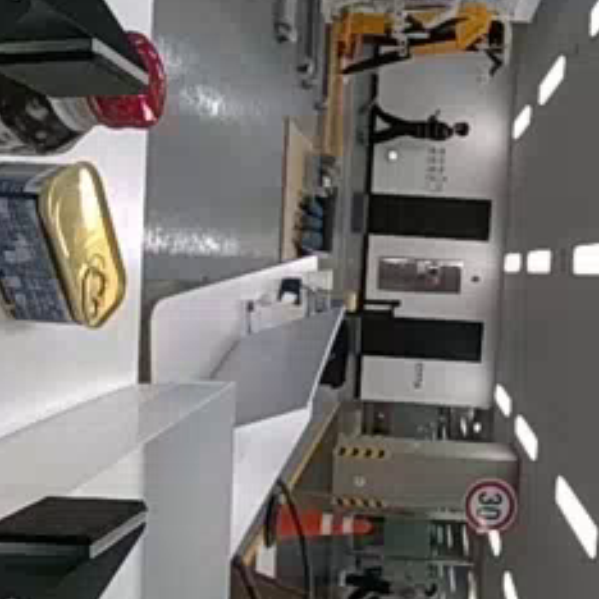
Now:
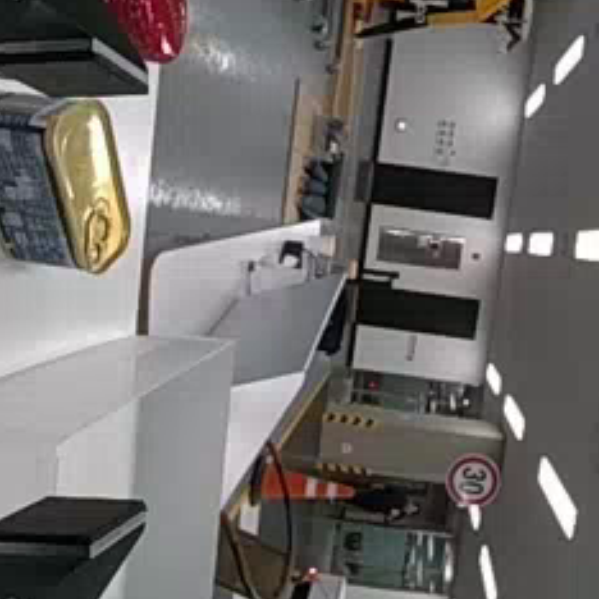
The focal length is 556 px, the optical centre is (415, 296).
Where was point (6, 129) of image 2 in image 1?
[2, 197]
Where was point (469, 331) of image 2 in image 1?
[475, 354]
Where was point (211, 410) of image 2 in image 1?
[215, 453]
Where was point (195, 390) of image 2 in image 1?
[199, 434]
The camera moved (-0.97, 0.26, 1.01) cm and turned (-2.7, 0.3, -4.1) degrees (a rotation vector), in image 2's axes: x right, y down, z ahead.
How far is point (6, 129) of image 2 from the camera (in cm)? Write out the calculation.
Match in image 1: (2, 197)
Lens distortion: small
Corrected for the turn = (2, 197) rotated by (2.7, -0.3, 4.1) degrees = (2, 139)
Disparity in y = 139 - 129 = 10 px
Pixels from centre = 139 - 296 = -157 px
Depth = (focal length × move down - pixels from centre × move ahead) / disparity = (556 × 0.26 - (-157) × 1.01) / 10 = (144.56 - (-158.57)) / 10 = 303.13 / 10 = 30.3 cm
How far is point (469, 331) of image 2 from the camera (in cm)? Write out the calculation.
Match in image 1: (475, 354)
Lens distortion: small
Corrected for the turn = (475, 354) rotated by (2.7, -0.3, 4.1) degrees = (468, 332)
Disparity in x = 468 - 469 = -1 px, too small to triangulate
Estimated depth ≈ 804.9 cm
